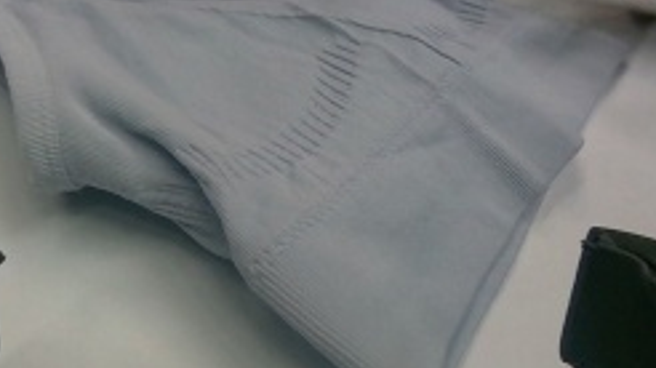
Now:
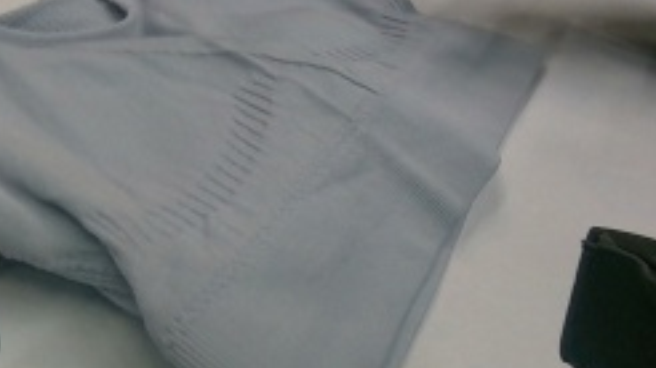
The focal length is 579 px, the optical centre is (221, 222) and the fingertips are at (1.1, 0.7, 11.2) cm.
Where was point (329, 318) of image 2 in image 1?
[411, 270]
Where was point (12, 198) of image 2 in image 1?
[105, 129]
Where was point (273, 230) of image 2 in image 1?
[357, 182]
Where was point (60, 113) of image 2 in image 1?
[149, 59]
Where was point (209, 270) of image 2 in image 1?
[296, 210]
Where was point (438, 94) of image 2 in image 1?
[518, 77]
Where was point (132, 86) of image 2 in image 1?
[217, 42]
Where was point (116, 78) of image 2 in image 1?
[201, 33]
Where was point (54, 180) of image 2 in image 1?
[148, 114]
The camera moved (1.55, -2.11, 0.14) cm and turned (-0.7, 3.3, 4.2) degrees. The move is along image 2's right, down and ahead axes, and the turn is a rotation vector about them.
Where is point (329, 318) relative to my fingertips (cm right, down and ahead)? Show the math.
Match in image 1: (411, 270)
Lens distortion: small
Corrected for the turn = (411, 270) rotated by (0.7, -3.3, -4.2) degrees = (377, 250)
Parallax in y = 250 − 318 = -68 px
Pixels from centre = 250 − 222 = 28 px
Depth = (focal length × move down − pixels from centre × move ahead) ÷ parallax = (579 × (-2.11) − 28 × 0.14) ÷ (-68) = (-1221.69 − 3.92) ÷ (-68) = -1225.61 ÷ (-68) = 18.0 cm
Right of the camera = (x − centre x) × depth ÷ focal length = (329 − 221) × 18.0 ÷ 579 = 3.4 cm
Down from the camera = (y − centre y) × depth ÷ focal length = (318 − 222) × 18.0 ÷ 579 = 3.0 cm
Offset = (right, down, depth) − fingertips = (3.4, 3.0, 18.0) − (1.1, 0.7, 11.2) = (2.3, 2.3, 6.8) cm
If I closed now, would that point be between the fingertips? no
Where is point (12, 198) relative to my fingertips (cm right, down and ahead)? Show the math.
Match in image 1: (105, 129)
Lens distortion: small
Corrected for the turn = (105, 129) rotated by (0.7, -3.3, -4.2) degrees = (63, 131)
Parallax in y = 131 − 198 = -67 px
Pixels from centre = 131 − 222 = -91 px
Depth = (focal length × move down − pixels from centre × move ahead) ÷ parallax = (579 × (-2.11) − (-91) × 0.14) ÷ (-67) = (-1221.69 − (-12.74)) ÷ (-67) = -1208.95 ÷ (-67) = 18.0 cm
Right of the camera = (x − centre x) × depth ÷ focal length = (12 − 221) × 18.0 ÷ 579 = -6.5 cm
Down from the camera = (y − centre y) × depth ÷ focal length = (198 − 222) × 18.0 ÷ 579 = -0.7 cm
Offset = (right, down, depth) − fingertips = (-6.5, -0.7, 18.0) − (1.1, 0.7, 11.2) = (-7.6, -1.4, 6.8) cm
If I closed now, would that point be between the fingertips? no
